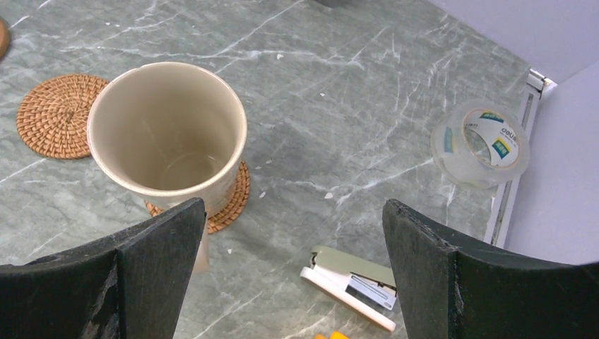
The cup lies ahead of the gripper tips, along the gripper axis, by 10.7 centimetres.
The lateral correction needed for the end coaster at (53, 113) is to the left.
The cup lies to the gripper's left.
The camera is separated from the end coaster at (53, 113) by 31.1 centimetres.
